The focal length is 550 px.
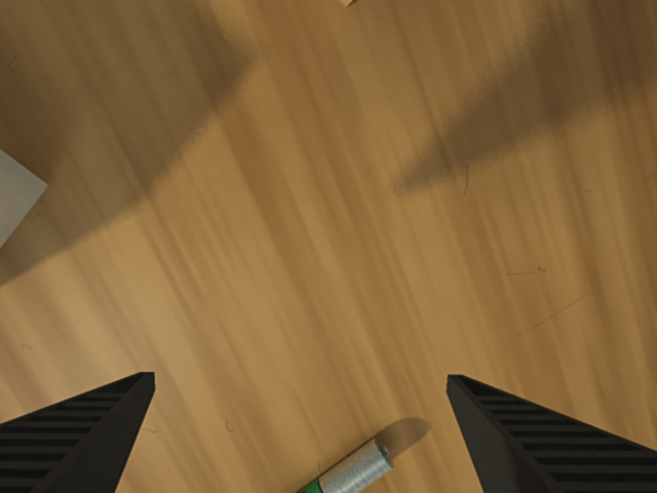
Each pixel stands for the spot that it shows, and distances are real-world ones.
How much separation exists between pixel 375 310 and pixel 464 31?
82mm

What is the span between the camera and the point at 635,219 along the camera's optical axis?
169mm

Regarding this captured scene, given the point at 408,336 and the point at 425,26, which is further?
the point at 408,336

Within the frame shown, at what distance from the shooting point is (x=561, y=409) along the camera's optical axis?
18.2 cm

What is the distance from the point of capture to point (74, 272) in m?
0.15

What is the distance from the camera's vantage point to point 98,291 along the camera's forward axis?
154mm

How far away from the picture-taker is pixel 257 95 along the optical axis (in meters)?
0.15

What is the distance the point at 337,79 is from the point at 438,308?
0.07 metres

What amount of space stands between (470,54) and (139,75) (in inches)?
3.50

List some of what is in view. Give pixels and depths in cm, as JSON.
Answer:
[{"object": "battery", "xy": [355, 470], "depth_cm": 16.8}]

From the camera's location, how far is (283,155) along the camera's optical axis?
15.1 cm

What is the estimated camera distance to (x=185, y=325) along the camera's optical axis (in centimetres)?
15.9

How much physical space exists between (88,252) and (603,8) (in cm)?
15.6

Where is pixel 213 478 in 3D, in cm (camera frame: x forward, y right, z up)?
(17.3, -3.7, -7.4)

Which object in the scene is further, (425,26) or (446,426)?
(446,426)

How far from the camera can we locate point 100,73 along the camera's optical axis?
0.14 meters

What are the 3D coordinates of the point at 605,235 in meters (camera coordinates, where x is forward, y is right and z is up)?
(0.169, 0.083, 0.003)
